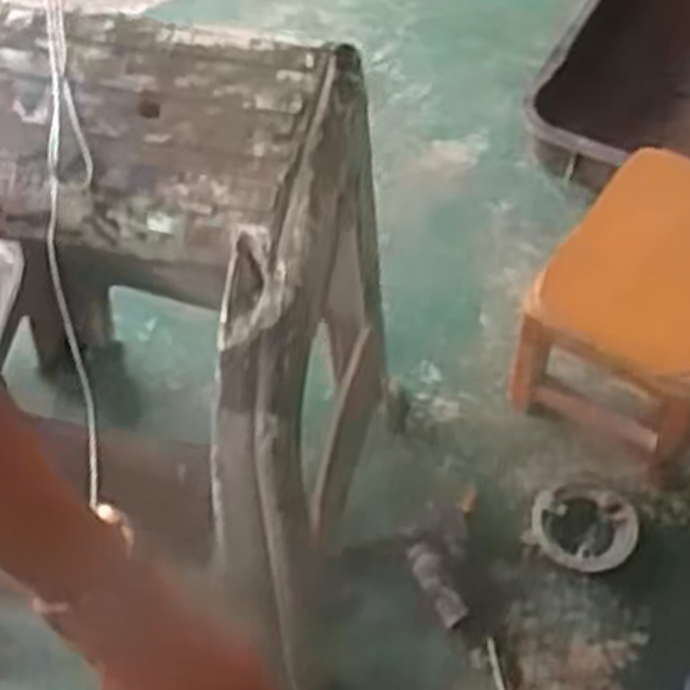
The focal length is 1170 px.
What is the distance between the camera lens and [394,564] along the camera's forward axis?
1.342 m

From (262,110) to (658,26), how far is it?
1.118 metres

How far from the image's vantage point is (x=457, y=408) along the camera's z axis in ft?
4.933

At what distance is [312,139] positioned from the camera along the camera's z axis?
3.127ft

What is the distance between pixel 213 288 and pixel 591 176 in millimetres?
617

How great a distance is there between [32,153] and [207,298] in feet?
1.377

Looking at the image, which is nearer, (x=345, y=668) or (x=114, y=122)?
(x=114, y=122)

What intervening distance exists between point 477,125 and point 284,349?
905mm

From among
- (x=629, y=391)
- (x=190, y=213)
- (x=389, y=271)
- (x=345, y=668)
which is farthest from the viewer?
(x=389, y=271)

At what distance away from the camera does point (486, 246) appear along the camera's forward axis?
1645 millimetres

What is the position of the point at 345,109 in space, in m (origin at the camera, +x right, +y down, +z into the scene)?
(0.001, -0.202, 0.995)

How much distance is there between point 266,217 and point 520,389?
2.141 feet

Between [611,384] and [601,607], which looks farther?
[611,384]

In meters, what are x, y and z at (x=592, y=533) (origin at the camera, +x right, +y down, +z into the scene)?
(0.289, 0.220, 1.369)

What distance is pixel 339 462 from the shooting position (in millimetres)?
1438

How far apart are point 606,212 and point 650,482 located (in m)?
0.332

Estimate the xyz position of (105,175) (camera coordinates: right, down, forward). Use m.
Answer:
(-0.189, -0.134, 0.920)

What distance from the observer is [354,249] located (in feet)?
4.504

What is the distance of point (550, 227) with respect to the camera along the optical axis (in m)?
1.641

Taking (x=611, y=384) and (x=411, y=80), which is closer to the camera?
(x=611, y=384)

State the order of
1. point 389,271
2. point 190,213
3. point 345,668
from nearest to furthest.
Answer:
point 190,213 < point 345,668 < point 389,271

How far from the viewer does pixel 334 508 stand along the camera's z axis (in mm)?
1390

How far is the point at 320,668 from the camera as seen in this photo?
4.270ft
